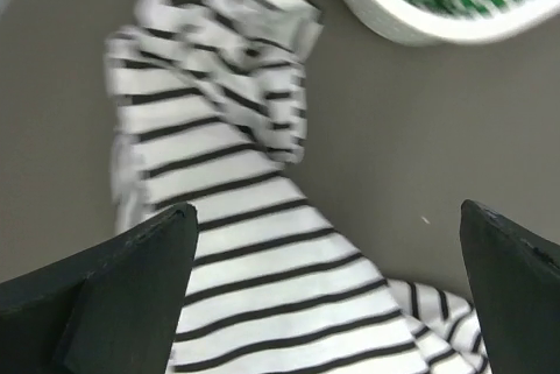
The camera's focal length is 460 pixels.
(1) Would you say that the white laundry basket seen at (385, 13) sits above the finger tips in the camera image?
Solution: Yes.
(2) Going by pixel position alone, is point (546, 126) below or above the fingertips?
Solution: Point (546, 126) appears above the fingertips in the picture.
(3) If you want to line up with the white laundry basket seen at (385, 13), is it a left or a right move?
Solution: Right, no doubt.
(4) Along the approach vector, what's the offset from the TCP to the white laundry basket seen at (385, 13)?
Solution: 13.3 cm from the fingertips.
